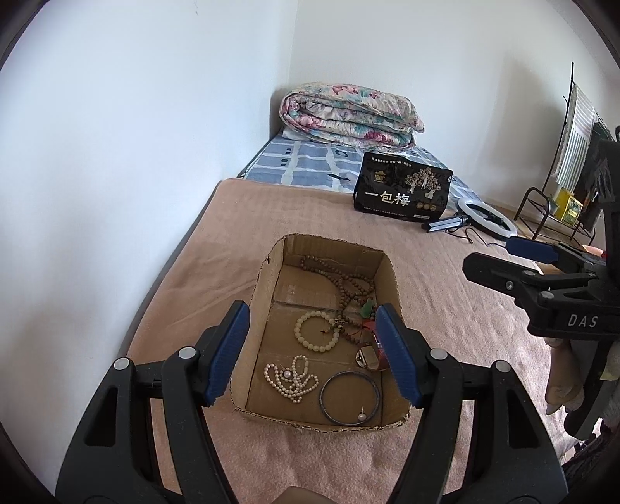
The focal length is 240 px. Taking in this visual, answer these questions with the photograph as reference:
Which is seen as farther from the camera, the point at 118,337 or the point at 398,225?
the point at 398,225

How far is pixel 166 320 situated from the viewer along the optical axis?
27.8 cm

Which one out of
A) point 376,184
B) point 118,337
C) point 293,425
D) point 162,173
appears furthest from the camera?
point 376,184

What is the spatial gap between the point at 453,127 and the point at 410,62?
0.596m

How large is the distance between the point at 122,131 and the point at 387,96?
1.166m

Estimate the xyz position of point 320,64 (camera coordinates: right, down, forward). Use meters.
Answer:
(0.065, -1.186, 1.249)

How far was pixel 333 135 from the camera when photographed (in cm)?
111.0

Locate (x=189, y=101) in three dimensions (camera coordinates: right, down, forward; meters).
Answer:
(-0.225, -0.265, 0.343)

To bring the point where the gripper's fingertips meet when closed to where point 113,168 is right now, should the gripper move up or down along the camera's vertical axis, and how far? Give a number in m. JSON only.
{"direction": "up", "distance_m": 0.128}

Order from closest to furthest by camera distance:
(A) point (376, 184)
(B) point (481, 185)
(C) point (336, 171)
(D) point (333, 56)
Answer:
(A) point (376, 184)
(C) point (336, 171)
(D) point (333, 56)
(B) point (481, 185)

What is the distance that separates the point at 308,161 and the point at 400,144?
0.597 metres

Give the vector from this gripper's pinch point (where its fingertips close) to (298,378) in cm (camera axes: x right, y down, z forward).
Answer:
(-1.4, 11.8, 11.1)

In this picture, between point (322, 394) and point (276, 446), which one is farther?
point (322, 394)

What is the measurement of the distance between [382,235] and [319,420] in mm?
399

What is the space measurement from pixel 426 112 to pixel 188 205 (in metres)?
1.690

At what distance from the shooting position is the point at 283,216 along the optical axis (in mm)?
520

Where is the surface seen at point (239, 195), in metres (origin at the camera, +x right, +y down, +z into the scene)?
(-0.174, -0.118, 0.554)

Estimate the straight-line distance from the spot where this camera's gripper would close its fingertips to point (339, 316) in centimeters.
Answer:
20.7

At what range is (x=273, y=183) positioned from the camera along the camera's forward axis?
67.9 cm

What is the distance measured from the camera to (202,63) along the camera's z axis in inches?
13.01

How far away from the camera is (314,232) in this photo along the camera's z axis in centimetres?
48.7

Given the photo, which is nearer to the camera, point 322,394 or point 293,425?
point 293,425

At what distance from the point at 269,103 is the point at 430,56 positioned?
1.221m

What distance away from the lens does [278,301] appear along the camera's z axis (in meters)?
0.331

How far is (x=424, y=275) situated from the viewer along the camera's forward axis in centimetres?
42.0

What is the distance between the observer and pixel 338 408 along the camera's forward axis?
221 mm

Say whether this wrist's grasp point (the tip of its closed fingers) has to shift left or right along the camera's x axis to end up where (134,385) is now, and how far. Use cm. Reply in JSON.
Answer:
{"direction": "left", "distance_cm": 6.3}
